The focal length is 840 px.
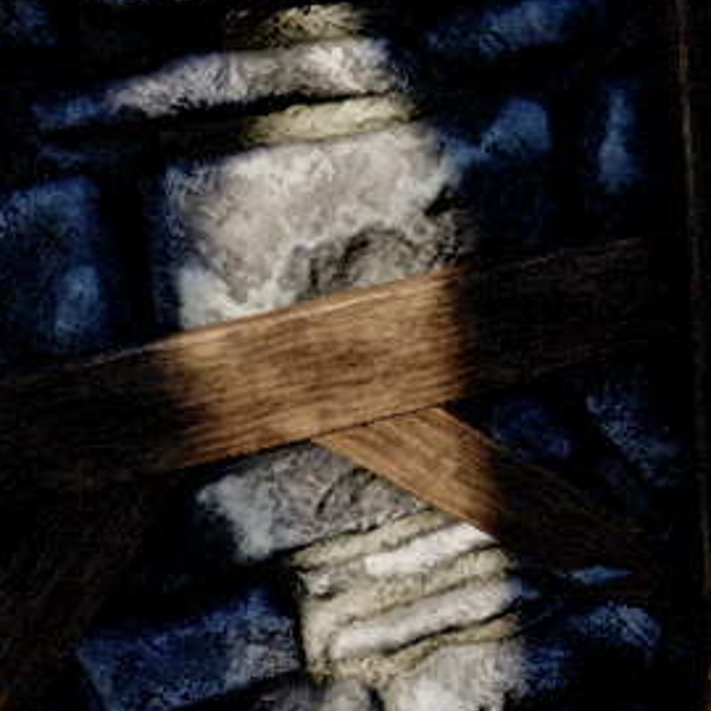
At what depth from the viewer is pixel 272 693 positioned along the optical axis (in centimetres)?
208

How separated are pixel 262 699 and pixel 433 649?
1.46ft

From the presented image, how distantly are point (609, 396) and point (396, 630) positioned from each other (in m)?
0.79

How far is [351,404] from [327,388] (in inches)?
2.5

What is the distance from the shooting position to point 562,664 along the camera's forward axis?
84.6 inches

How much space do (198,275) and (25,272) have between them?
0.33 meters

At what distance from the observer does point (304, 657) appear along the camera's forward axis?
2.07 metres

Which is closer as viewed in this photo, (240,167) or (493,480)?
(240,167)

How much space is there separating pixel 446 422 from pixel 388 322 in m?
0.27

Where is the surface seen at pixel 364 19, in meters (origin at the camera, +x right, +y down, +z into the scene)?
(0.03, -0.66, 1.80)

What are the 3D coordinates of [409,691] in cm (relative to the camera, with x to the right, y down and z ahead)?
(14, 86, 207)

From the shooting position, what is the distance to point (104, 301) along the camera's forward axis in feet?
5.99

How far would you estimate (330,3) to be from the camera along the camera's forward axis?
5.91ft

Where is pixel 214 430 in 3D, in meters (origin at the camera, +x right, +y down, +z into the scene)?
(-0.28, 0.17, 1.82)

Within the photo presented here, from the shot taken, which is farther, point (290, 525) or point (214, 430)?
point (290, 525)

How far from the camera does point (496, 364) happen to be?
6.15ft

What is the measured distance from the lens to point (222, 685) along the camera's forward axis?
201 cm

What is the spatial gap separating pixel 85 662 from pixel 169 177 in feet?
3.61

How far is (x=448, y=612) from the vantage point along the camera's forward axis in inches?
80.9

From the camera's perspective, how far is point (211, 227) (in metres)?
1.83
